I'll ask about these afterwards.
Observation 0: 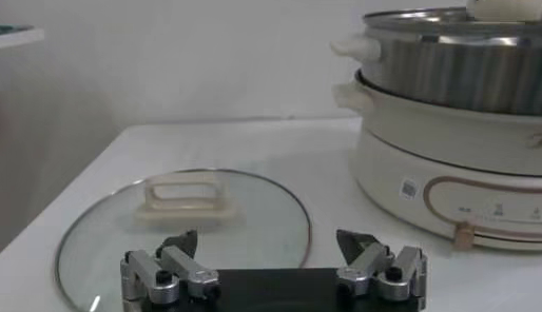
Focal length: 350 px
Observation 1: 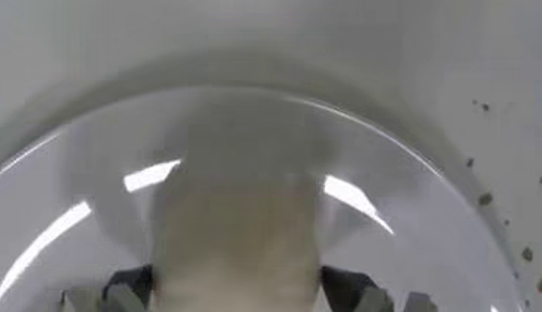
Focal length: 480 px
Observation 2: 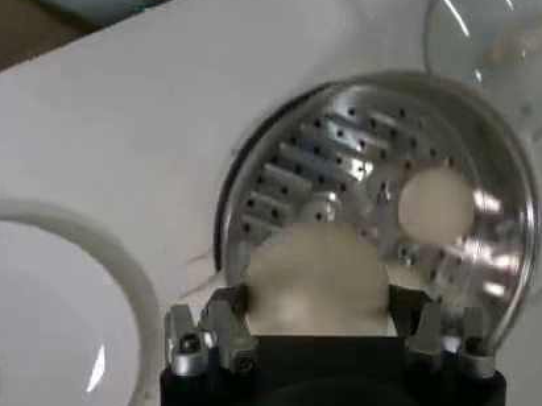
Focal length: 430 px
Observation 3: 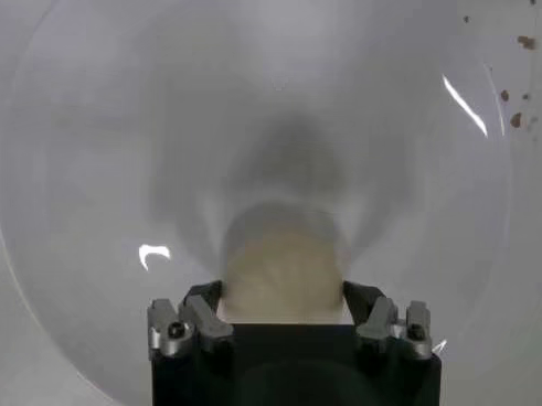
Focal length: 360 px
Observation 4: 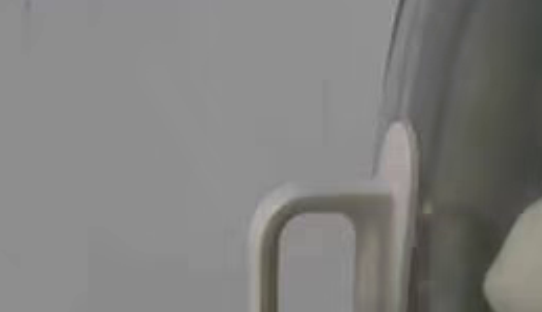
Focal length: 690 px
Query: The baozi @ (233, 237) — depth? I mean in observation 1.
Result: approx. 23.2cm
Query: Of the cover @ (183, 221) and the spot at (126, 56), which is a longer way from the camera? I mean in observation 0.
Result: the spot at (126, 56)
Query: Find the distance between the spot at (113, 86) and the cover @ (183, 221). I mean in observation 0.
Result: approx. 43.7cm
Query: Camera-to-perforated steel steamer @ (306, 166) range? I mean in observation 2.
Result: approx. 37.9cm
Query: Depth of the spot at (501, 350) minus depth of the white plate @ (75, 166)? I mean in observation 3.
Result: approx. 6.8cm
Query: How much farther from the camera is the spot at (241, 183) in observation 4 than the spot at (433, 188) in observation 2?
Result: 10.6cm
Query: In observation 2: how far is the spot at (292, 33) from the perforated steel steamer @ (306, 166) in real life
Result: approx. 23.1cm
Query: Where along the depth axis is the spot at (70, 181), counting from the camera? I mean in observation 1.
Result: approx. 20.8cm
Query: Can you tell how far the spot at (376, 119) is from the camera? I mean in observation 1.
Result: approx. 25.9cm
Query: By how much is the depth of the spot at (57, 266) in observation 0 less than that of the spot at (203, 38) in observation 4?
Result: 15.6cm
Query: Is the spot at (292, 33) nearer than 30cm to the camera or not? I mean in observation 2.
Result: no
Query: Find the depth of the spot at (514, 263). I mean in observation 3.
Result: approx. 27.7cm
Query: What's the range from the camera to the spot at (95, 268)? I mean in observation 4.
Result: approx. 49.6cm
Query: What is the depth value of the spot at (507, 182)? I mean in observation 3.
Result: approx. 23.8cm
